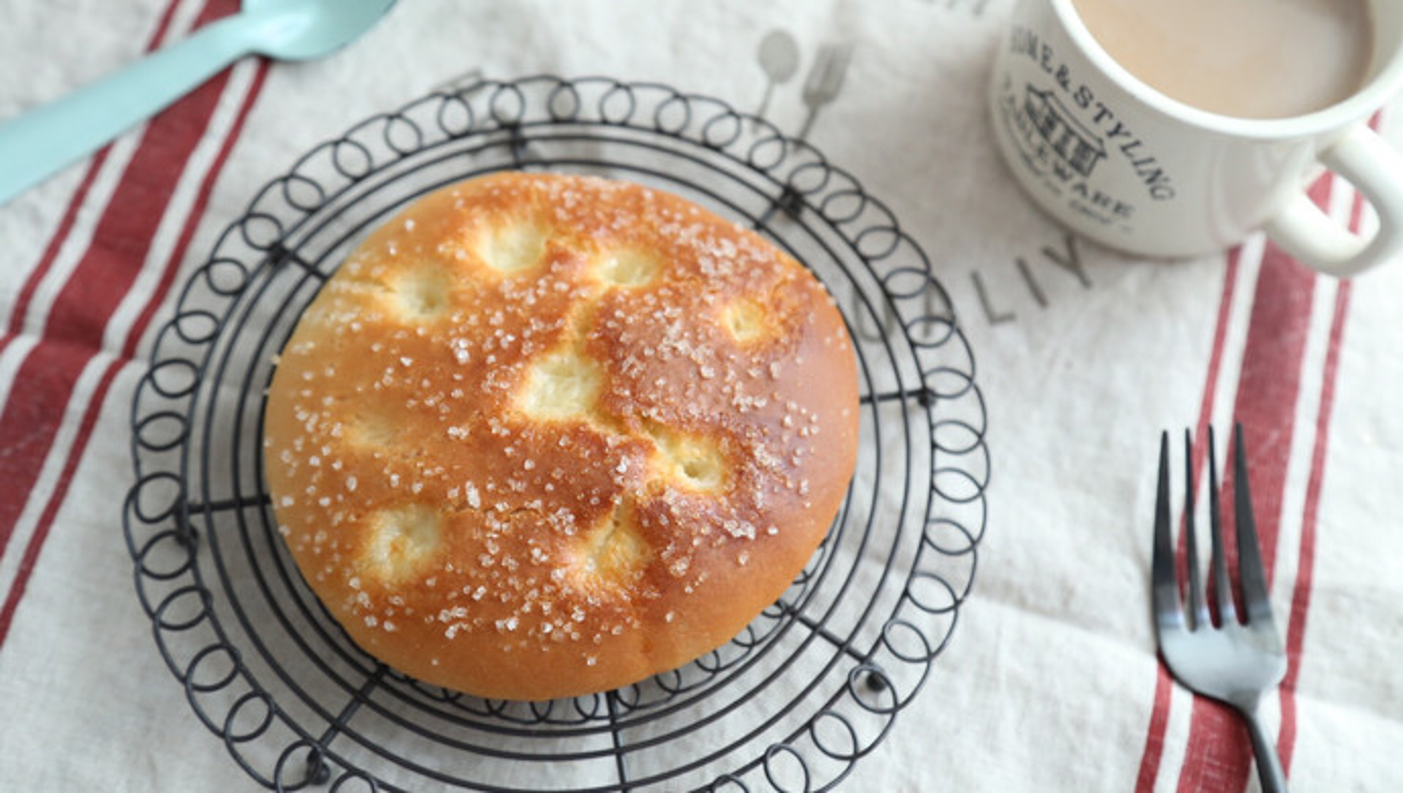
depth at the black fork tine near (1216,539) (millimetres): 393
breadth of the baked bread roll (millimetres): 124
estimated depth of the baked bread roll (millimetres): 358
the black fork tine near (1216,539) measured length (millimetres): 44
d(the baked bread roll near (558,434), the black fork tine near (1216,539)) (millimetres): 152
